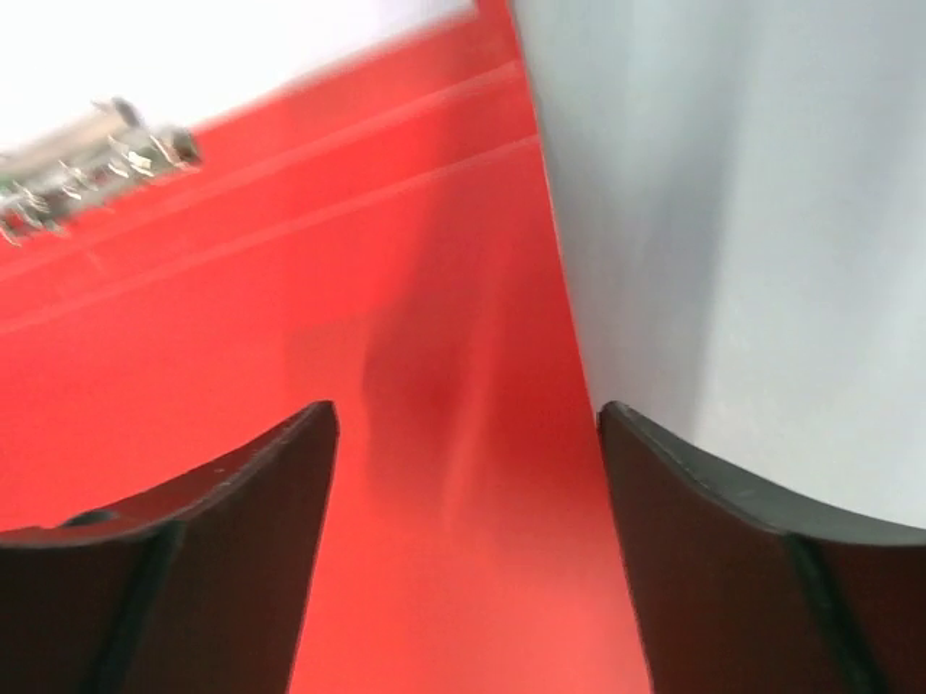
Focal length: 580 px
Does the clip lie on the left-hand or right-hand side of the gripper?

left

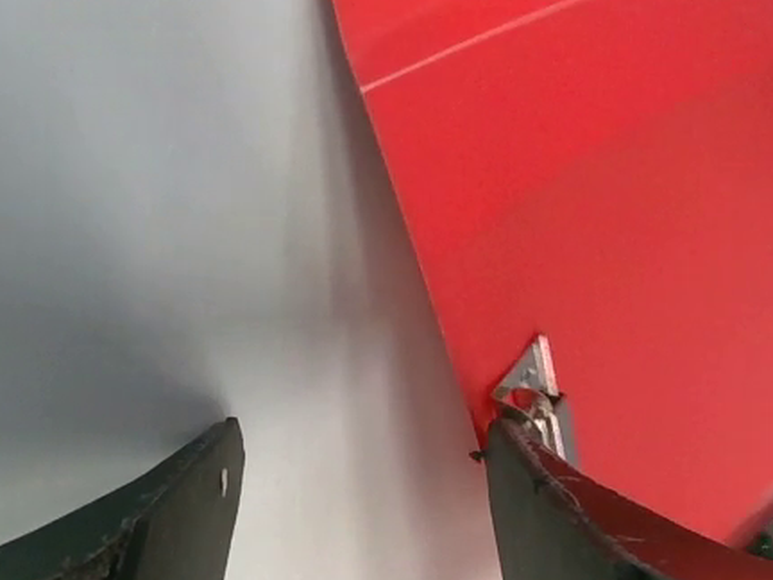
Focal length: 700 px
Does the folder at pixel 646,185 lie on the left-hand or right-hand side of the gripper?

right

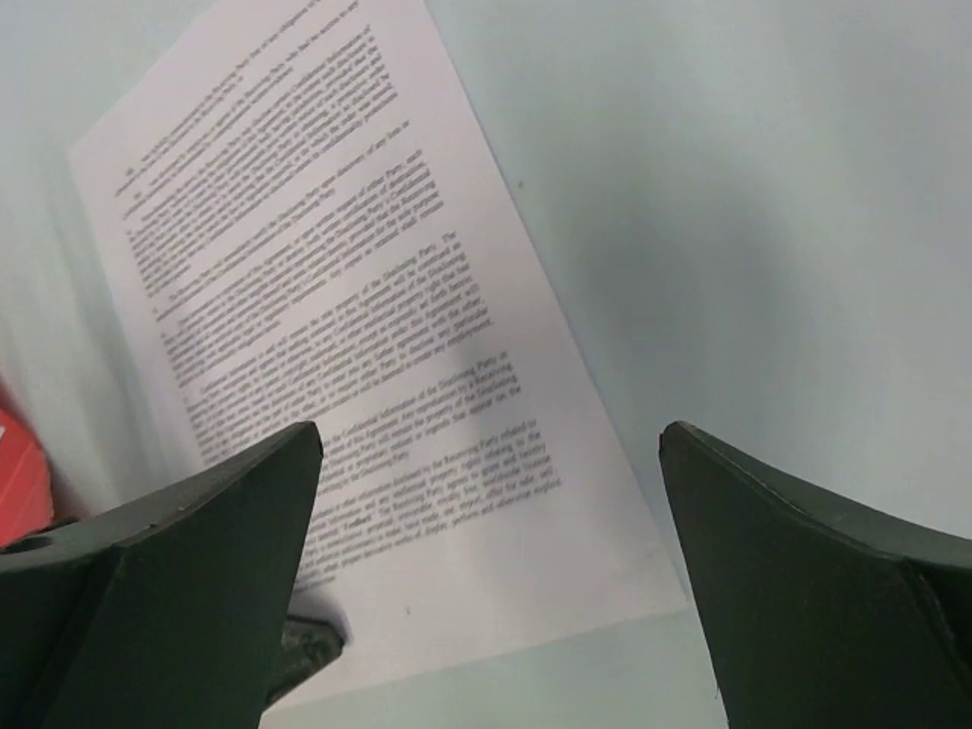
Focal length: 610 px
Does the printed sheet at pixel 334,306 lie on the left-hand or right-hand side of the gripper?

left

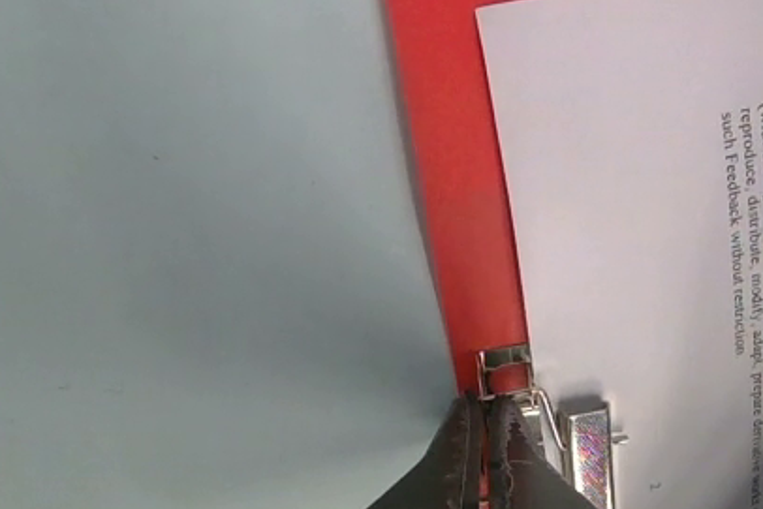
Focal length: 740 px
Does the clip lie on the left-hand or right-hand side of the gripper?

right

